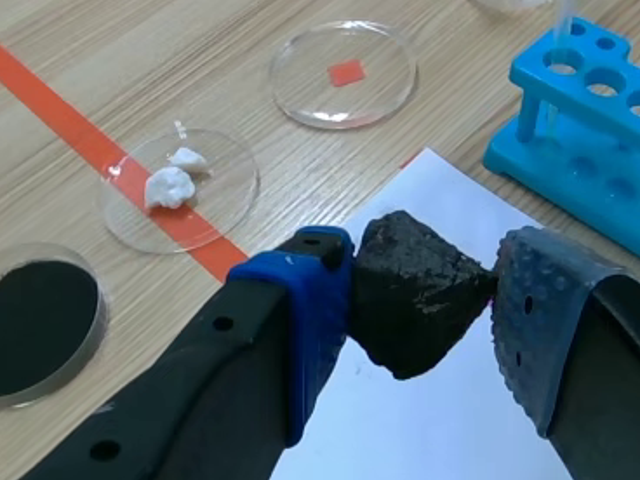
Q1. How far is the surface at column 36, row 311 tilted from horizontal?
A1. ~4 deg

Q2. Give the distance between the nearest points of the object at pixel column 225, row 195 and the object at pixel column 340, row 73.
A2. ~0.035 meters

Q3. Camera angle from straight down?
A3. ~35 deg

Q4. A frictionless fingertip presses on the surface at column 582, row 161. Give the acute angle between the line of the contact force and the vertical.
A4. ~3 deg

